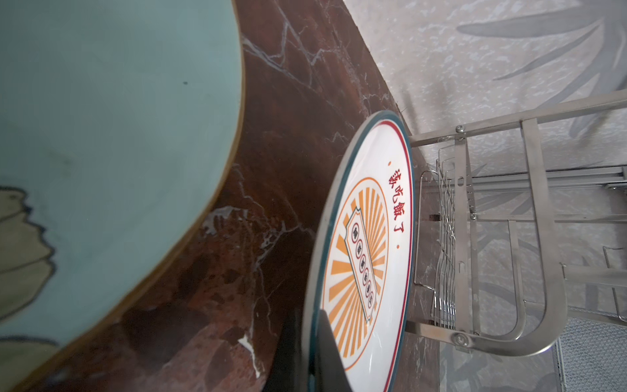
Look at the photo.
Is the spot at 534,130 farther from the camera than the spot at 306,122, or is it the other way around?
The spot at 534,130 lies farther out.
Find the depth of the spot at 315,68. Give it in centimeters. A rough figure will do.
Somewhere near 18 cm.
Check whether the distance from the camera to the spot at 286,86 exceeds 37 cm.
Nope
